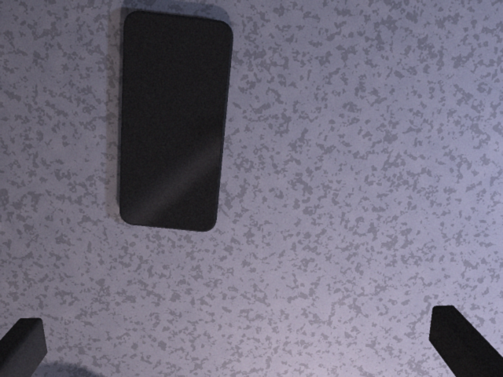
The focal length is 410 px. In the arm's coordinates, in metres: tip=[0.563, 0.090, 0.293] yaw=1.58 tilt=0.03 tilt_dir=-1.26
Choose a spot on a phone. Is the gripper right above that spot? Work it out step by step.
Phone: at (173, 119)
Where the gripper would land: (245, 167)
Gap right in the image: about -0.052 m
Gap up in the image: about 0.038 m
Image right, in the arm's axes = (cos(yaw), sin(yaw)) = (cos(1.58), sin(1.58)) = (-0.009, 1.000)
Image up, in the arm's axes = (-sin(yaw), cos(yaw)) = (-1.000, -0.009)
Move = gap right * image right + gap up * image up = -0.052 * (-0.009, 1.000) + 0.038 * (-1.000, -0.009) = (-0.038, -0.052) m
New position = tip + move = (0.563, 0.090) + (-0.038, -0.052) = (0.525, 0.038) m
Length of the move = sqrt((-0.038)^2 + (-0.052)^2) = 0.064 m
Lined up (within 0.02 m)? 0.064 >= 0.02, so no
